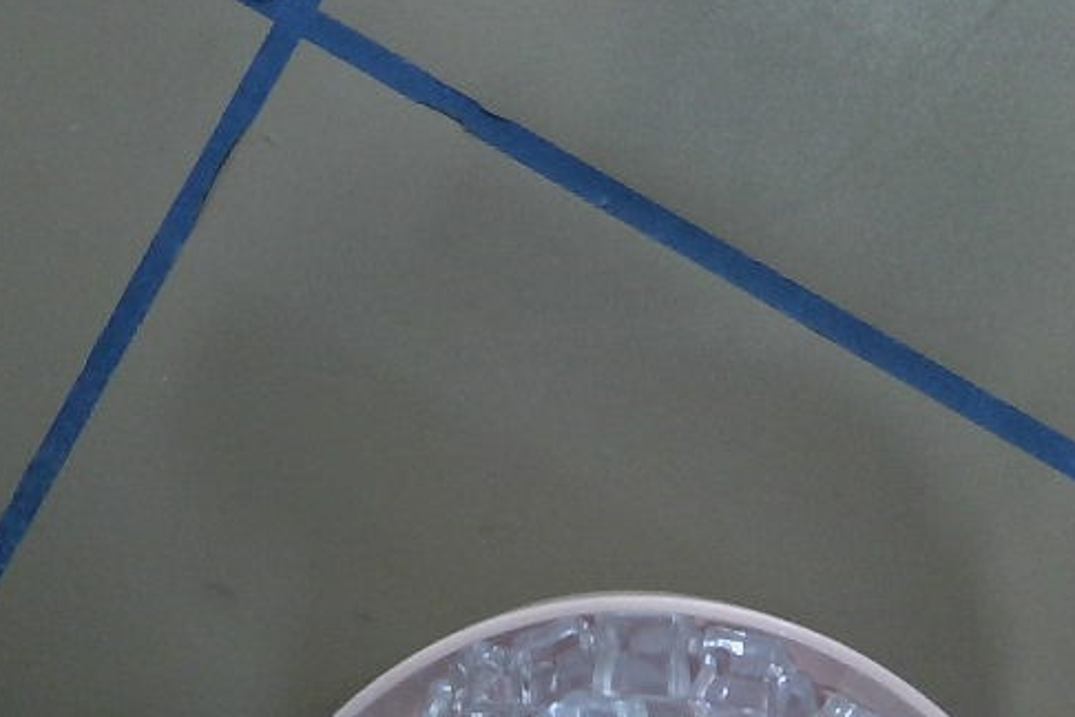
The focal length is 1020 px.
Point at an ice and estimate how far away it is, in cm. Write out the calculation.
Position in the image: (642, 651)
Opposite edges: (596, 654), (689, 657)
Span in the image = √((689 − 596)² + (657 − 654)²) = 93 px
Real span ≈ 2.5 cm
Distance = focal length × real span / span in the image = 1020 × 2.5 / 93 = 27.4 cm
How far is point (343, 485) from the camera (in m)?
0.33
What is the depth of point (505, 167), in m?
0.32
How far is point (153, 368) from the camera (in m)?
0.33
